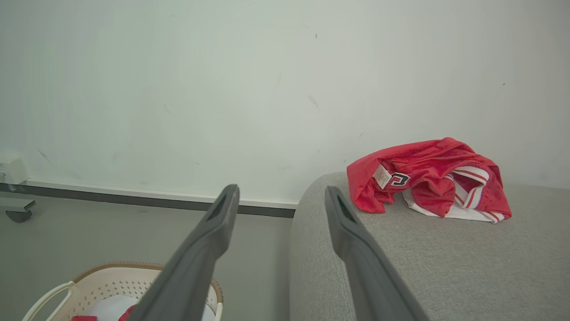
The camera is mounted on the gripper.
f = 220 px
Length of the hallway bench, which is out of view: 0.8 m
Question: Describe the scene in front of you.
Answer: A crumpled red garment with white trim lies on a grey upholstered surface next to a pale wall. On the floor to the left is a light-coloured basket with red and white items inside. My two gripper fingers reach into view from the bottom.

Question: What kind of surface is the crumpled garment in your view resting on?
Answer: A grey fabric-covered seat or sofa

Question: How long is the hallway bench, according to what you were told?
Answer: The hallway bench is 0.8 m long.

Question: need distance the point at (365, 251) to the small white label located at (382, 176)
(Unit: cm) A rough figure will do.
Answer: 28 cm

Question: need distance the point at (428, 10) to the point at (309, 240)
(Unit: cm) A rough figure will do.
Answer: 62 cm

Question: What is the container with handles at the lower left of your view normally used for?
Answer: Holding or carrying laundry

